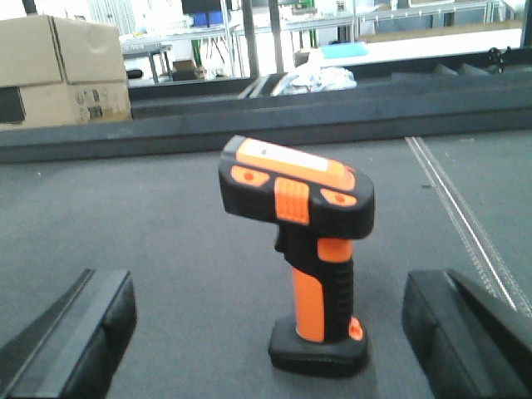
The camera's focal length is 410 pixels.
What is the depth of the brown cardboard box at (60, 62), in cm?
81.6
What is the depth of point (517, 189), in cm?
55.4
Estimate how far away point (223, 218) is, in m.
0.58
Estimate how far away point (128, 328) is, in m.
0.11
